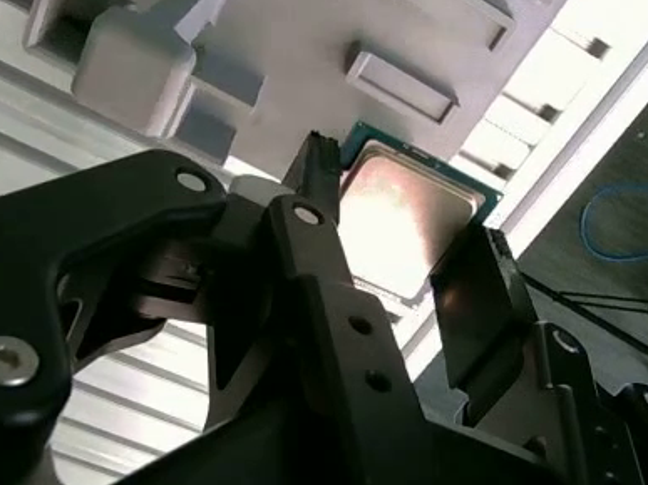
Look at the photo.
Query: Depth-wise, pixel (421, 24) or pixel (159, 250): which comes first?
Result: pixel (159, 250)
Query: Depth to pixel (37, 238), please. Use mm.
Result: 83
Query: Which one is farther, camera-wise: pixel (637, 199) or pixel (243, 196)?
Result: pixel (637, 199)
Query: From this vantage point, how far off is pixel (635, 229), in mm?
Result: 1380
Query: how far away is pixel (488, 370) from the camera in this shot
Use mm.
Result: 127
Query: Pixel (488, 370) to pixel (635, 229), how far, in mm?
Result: 1403
